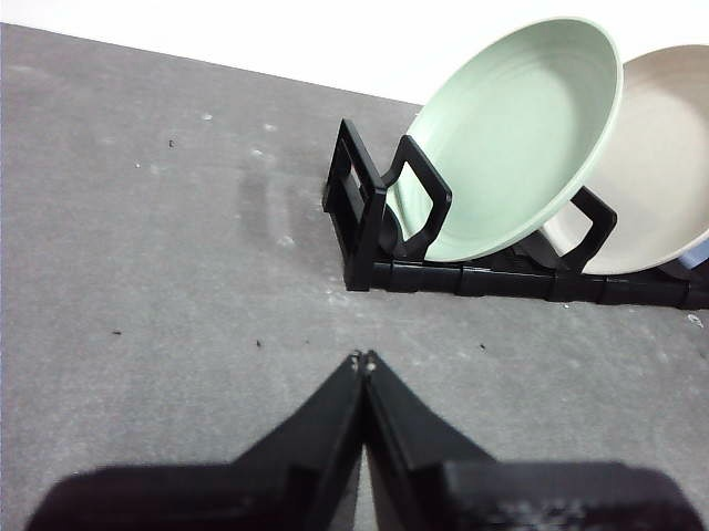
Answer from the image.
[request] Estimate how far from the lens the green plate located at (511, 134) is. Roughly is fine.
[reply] About 39 cm.
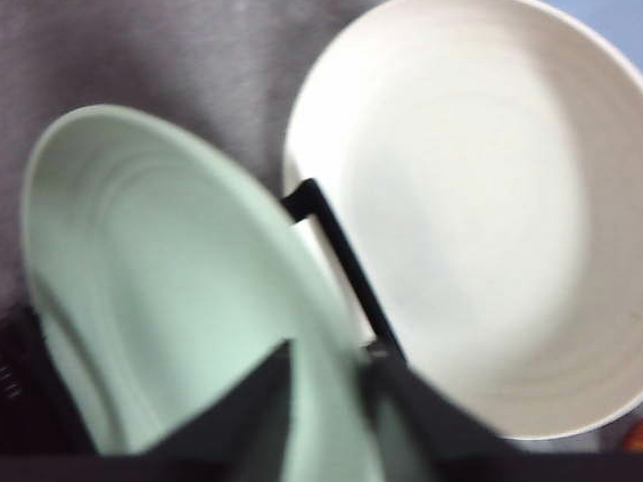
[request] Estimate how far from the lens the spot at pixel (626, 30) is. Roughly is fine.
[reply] About 29 cm.
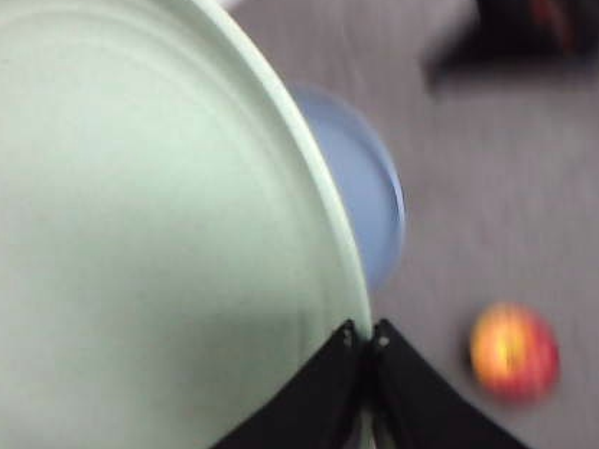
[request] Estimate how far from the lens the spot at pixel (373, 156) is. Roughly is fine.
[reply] About 55 cm.
